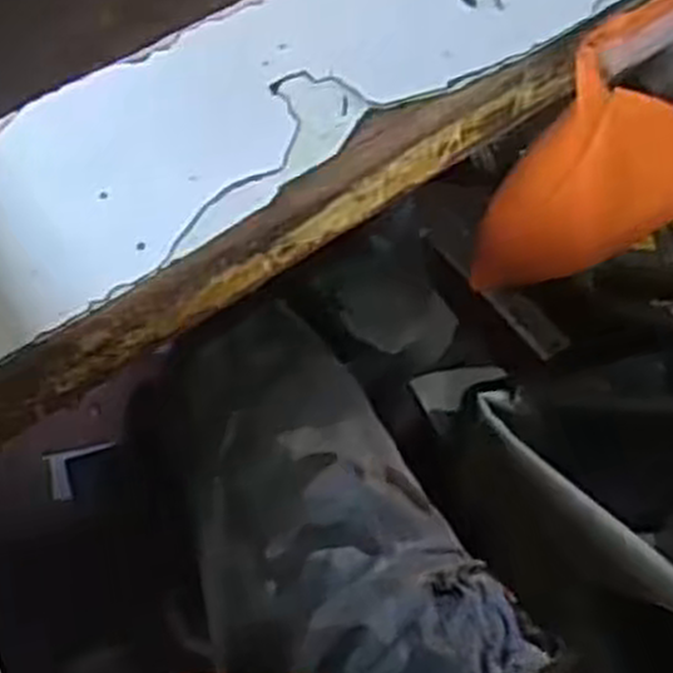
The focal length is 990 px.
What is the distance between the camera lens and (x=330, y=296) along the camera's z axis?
59.1 centimetres

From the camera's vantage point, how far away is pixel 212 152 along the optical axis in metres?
0.394

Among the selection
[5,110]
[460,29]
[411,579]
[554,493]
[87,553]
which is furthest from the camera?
[87,553]

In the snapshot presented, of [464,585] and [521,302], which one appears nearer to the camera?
[464,585]

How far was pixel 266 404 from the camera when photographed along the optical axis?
1.719 ft

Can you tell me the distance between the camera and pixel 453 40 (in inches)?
17.21

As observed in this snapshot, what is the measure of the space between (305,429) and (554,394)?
68.0 centimetres

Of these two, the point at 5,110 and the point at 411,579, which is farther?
the point at 411,579

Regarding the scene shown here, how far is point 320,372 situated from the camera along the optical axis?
55.3 cm

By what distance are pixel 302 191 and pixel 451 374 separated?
78.2 centimetres

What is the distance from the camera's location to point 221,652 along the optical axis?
542mm

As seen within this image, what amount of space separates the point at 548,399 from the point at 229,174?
0.821m

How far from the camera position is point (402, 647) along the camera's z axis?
0.489 meters

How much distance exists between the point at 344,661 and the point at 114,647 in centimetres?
67.5

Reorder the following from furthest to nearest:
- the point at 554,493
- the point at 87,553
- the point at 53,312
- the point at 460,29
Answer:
the point at 87,553 > the point at 554,493 > the point at 460,29 > the point at 53,312

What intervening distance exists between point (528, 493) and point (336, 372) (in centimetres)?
37.2

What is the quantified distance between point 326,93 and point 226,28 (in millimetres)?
55

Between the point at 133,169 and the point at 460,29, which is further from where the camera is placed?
the point at 460,29

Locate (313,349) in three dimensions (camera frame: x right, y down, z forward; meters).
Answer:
(-0.013, 0.007, 0.556)

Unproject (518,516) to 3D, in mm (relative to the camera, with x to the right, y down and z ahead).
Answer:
(163, 162, 896)

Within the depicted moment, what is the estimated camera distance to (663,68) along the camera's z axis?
56.5 cm

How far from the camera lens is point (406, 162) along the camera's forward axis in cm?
42.5

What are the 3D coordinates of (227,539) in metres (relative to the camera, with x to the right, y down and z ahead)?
(-0.059, 0.110, 0.536)
